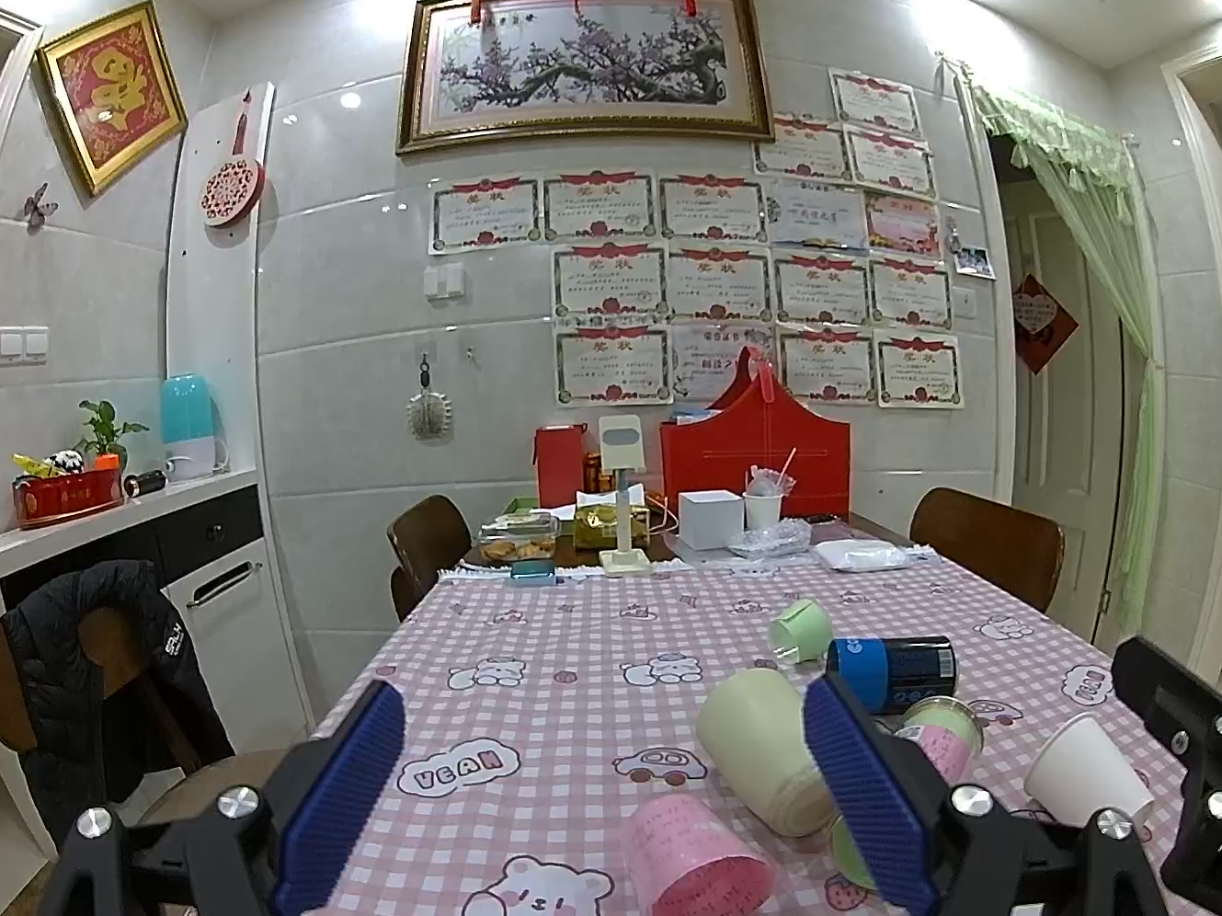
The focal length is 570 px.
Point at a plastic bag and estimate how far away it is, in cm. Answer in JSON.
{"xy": [788, 536], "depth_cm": 89.3}
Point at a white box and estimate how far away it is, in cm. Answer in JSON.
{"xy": [712, 516], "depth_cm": 96.7}
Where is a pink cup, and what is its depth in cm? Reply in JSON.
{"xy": [696, 881], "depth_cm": 23.1}
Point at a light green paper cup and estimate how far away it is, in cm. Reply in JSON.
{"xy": [804, 628], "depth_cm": 52.2}
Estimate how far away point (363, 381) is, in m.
1.315
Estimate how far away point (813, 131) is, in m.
1.157
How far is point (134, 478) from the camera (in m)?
0.998
